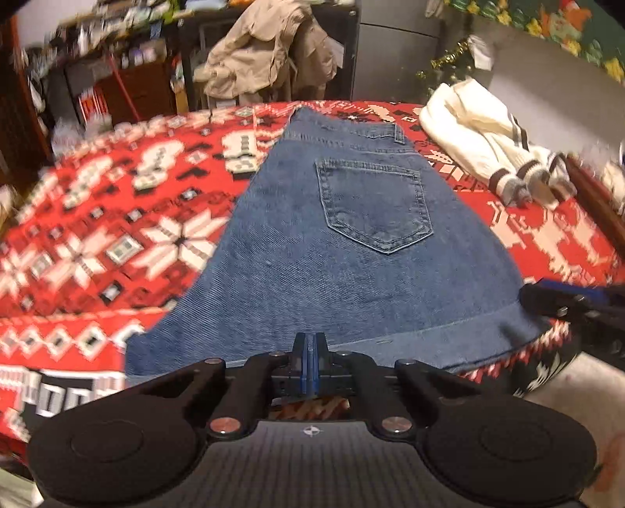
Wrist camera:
The red patterned blanket at (116, 242) and point (451, 42) differ in depth, and the closer of them is the red patterned blanket at (116, 242).
Point (96, 261) lies at roughly 0.240 m from the camera.
The camera is separated from point (146, 413) by 0.056 m.
The distance of the red patterned blanket at (116, 242) from point (320, 379) is about 0.271 m.
Point (527, 129) lies at roughly 0.928 m from the camera.
From the lens, point (320, 379) is about 0.099 m away.
Measured in 3D, the distance from point (441, 226) to point (146, 413) is 0.275 m.
The range from the camera to point (266, 56) is 0.863 m.
